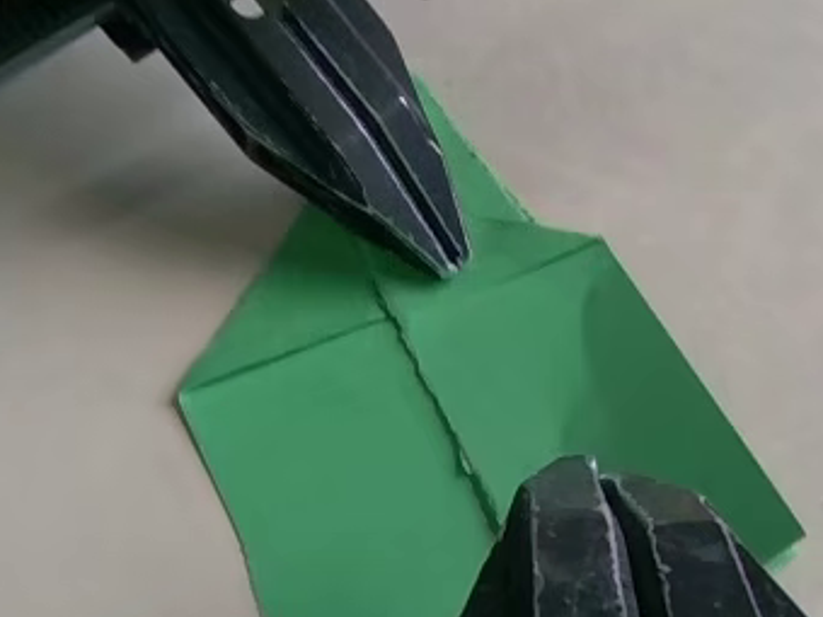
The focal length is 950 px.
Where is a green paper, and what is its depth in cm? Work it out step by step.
Location: (371, 405)
Edges: (239, 541), (643, 302)
Size in the image = sqrt((643 - 239)^2 + (541 - 302)^2) = 469 px
Actual size: about 7.6 cm
Depth = focal length * actual size / size in the image = 950 * 7.6 / 469 = 15.4 cm
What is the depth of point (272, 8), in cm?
16.3
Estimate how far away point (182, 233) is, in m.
0.17
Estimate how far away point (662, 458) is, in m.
0.14
